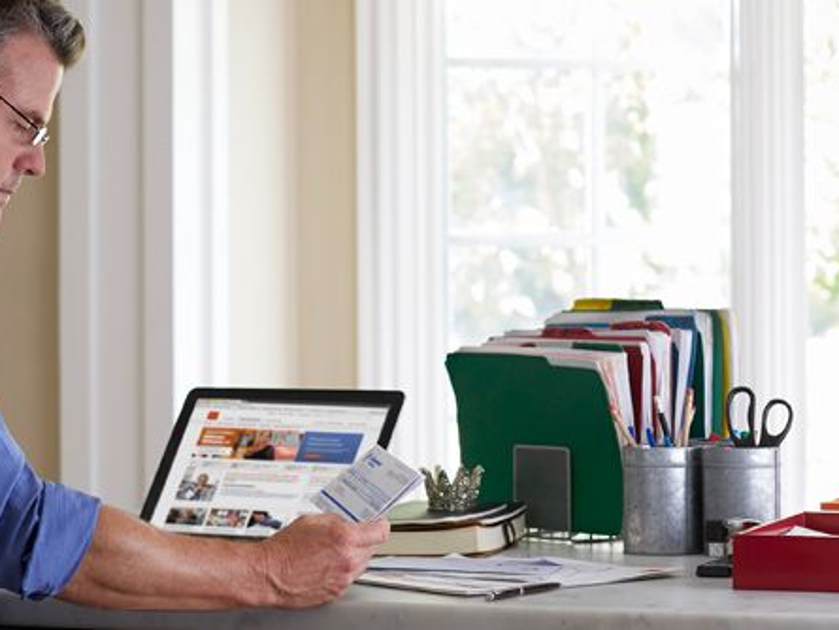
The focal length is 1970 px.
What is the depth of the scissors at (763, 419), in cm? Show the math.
Edges: (724, 416), (797, 416)
Physical size across the line of sight ≈ 8.9 cm
Apparent size = 797 - 724 = 73 px
Distance = focal length · physical size / apparent size = 1970 · 8.9 / 73 = 240.2 cm
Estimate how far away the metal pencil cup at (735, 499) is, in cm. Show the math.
Edges: (718, 444), (718, 555)
Physical size across the line of sight ≈ 13.1 cm
Apparent size = 555 - 444 = 111 px
Distance = focal length · physical size / apparent size = 1970 · 13.1 / 111 = 232.5 cm
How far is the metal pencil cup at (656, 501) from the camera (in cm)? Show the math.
Edges: (661, 446), (661, 556)
Physical size across the line of sight ≈ 13.1 cm
Apparent size = 556 - 446 = 110 px
Distance = focal length · physical size / apparent size = 1970 · 13.1 / 110 = 234.6 cm
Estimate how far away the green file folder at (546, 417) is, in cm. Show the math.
Edges: (569, 358), (571, 530)
Physical size across the line of sight ≈ 21.9 cm
Apparent size = √((571 - 569)² + (530 - 358)²) = 172 px
Distance = focal length · physical size / apparent size = 1970 · 21.9 / 172 = 250.8 cm
